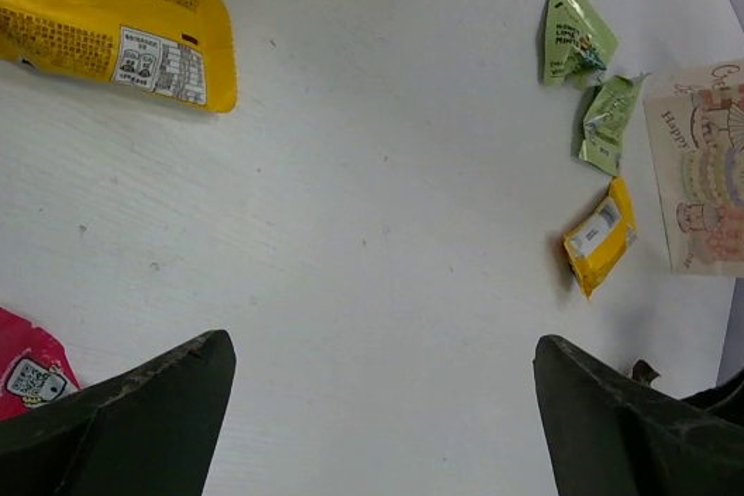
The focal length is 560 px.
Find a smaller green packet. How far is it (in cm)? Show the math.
Pixel: (606, 119)
Edges: (596, 167), (619, 77)
Size in pixels = √((619 - 596)² + (167 - 77)²) = 93 px
True size ≈ 8.1 cm
Distance = focal length · true size / size in pixels = 560 · 8.1 / 93 = 48.8 cm
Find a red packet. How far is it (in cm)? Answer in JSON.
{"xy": [14, 368], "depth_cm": 21.3}
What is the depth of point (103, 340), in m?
0.247
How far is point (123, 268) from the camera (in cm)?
25.0
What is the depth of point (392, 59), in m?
0.344
